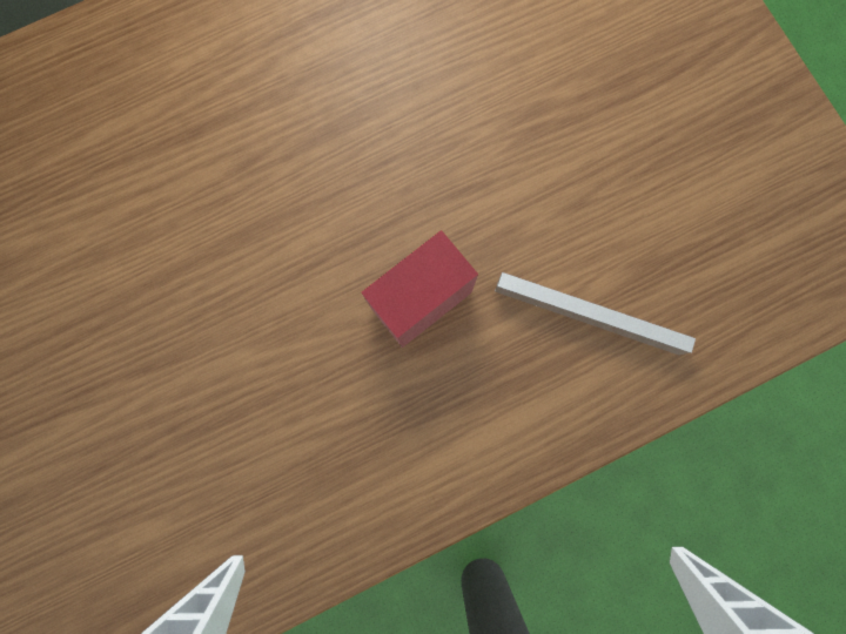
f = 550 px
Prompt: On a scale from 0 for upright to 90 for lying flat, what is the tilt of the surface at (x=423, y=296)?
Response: approximately 90 deg

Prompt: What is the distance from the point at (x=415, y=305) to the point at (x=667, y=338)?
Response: approximately 20.2 centimetres

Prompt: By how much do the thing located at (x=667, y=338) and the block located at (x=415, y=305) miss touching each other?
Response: approximately 1.9 centimetres

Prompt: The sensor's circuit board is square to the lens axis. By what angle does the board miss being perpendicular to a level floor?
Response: approximately 81 deg

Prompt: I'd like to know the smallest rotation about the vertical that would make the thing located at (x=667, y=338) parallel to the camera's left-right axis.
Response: approximately 20 deg

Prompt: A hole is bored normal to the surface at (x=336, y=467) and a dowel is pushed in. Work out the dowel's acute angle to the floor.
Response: approximately 90 deg

